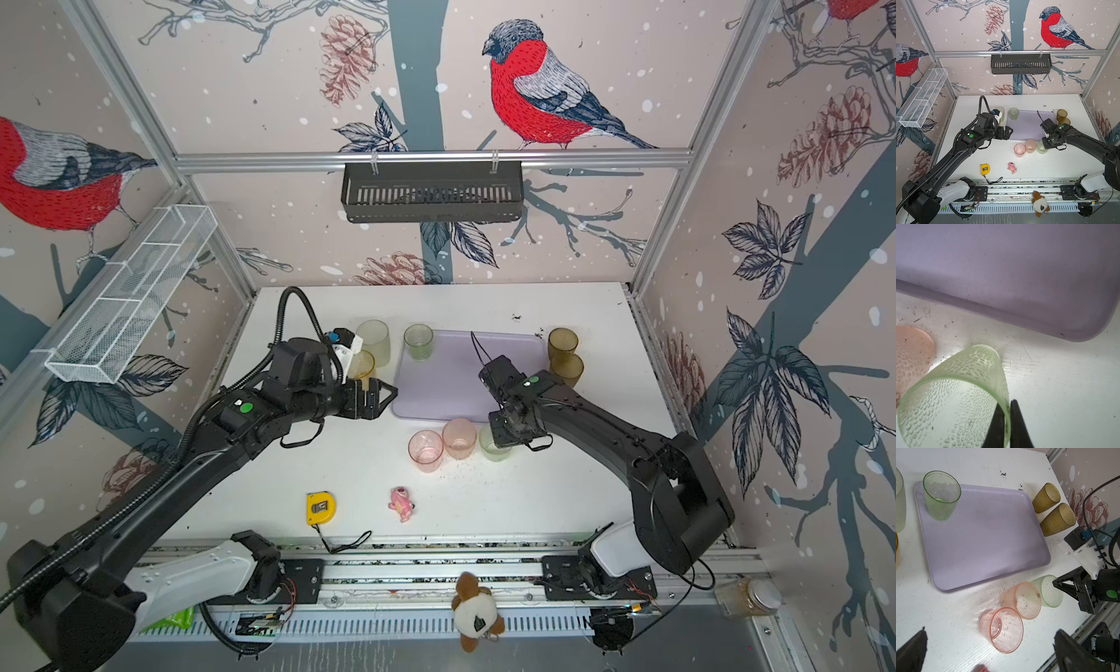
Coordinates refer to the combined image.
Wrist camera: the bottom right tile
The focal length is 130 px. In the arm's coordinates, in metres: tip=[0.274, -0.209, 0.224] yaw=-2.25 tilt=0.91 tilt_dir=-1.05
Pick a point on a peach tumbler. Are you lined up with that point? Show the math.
Peach tumbler: at (1021, 599)
Where the gripper would land if it went straight down: (946, 622)
Error right in the image: about 0.178 m
Error up in the image: about 0.045 m
Image right, in the arm's axes = (cos(yaw), sin(yaw)) = (cos(-2.25), sin(-2.25)) = (-0.628, -0.778)
Image up, in the arm's axes = (-sin(yaw), cos(yaw)) = (0.778, -0.628)
Move = error right * image right + error up * image up = 0.178 * (-0.628, -0.778) + 0.045 * (0.778, -0.628) = (-0.077, -0.167) m
Target = tip + move = (0.274, -0.209) + (-0.077, -0.167) = (0.197, -0.376) m
Distance to move = sqrt((-0.077)^2 + (-0.167)^2) = 0.184 m
Lined up (within 0.02 m)? 0.184 >= 0.02, so no
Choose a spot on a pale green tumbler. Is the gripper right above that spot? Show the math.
Pale green tumbler: at (1048, 591)
Where the gripper would land if it went straight down: (946, 622)
Error right in the image: about 0.222 m
Error up in the image: about 0.061 m
Image right, in the arm's axes = (cos(yaw), sin(yaw)) = (cos(-2.25), sin(-2.25)) = (-0.628, -0.778)
Image up, in the arm's axes = (-sin(yaw), cos(yaw)) = (0.778, -0.628)
Move = error right * image right + error up * image up = 0.222 * (-0.628, -0.778) + 0.061 * (0.778, -0.628) = (-0.092, -0.211) m
Target = tip + move = (0.274, -0.209) + (-0.092, -0.211) = (0.182, -0.420) m
Distance to move = sqrt((-0.092)^2 + (-0.211)^2) = 0.230 m
Lined up (within 0.02 m)? 0.230 >= 0.02, so no
